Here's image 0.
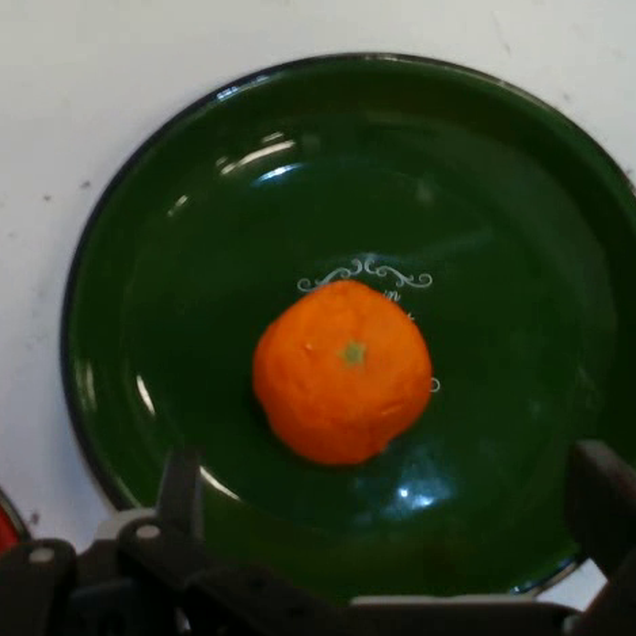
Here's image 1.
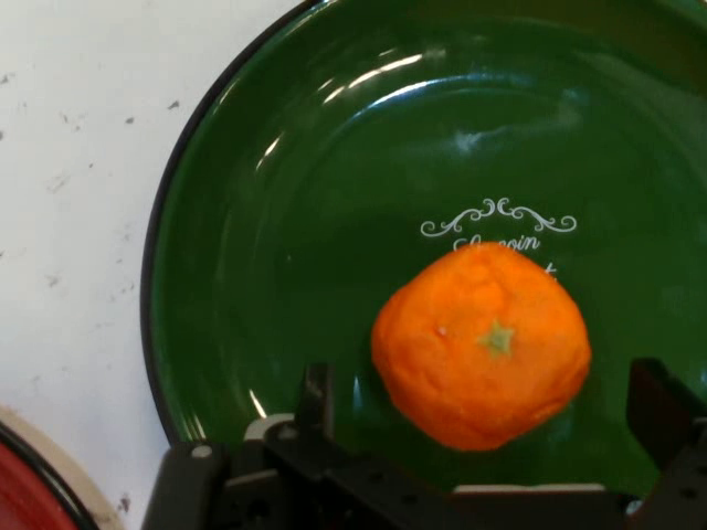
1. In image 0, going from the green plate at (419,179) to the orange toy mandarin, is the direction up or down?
Down
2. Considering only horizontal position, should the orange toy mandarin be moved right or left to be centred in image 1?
Left
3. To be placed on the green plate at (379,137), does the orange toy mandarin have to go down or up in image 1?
Up
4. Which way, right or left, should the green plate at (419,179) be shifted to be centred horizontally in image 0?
Left
